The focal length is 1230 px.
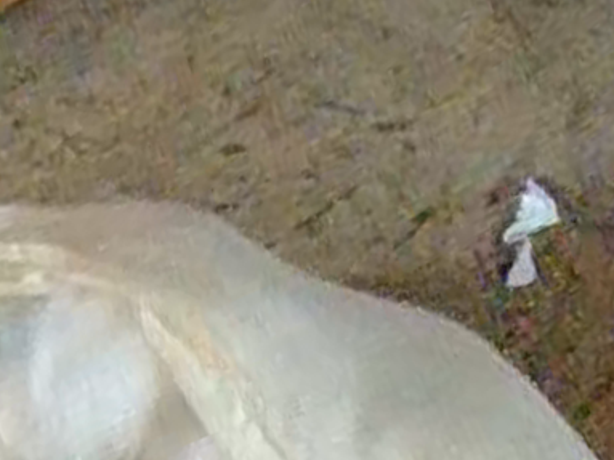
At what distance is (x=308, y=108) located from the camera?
112.6 cm

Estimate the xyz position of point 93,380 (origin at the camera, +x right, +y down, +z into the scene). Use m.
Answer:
(-0.043, 0.031, 0.249)

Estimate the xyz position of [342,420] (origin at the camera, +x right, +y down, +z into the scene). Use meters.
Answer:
(0.007, 0.038, 0.250)

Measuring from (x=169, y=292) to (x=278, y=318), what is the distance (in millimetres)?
23

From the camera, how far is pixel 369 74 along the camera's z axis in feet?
3.771

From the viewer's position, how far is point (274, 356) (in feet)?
0.822

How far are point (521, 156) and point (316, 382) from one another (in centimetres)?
86.7

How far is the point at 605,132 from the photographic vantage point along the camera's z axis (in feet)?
3.576

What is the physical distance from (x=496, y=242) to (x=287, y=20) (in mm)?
326

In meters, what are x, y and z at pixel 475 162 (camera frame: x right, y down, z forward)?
(0.149, -0.060, 1.094)

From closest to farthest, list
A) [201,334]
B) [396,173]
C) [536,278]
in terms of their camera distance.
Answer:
1. [201,334]
2. [536,278]
3. [396,173]

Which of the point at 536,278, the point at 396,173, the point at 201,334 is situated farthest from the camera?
the point at 396,173

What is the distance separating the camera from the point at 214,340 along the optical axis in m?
0.250

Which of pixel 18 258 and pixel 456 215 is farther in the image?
pixel 456 215

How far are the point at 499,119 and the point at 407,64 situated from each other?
109 millimetres

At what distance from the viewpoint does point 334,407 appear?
0.251m

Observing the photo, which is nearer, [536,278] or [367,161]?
[536,278]

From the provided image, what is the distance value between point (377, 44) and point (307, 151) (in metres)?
0.142

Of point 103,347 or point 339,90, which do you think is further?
point 339,90

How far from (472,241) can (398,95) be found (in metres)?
0.184

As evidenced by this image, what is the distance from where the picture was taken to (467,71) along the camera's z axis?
3.779ft

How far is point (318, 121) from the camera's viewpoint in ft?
3.683

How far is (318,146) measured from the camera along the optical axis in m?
1.116
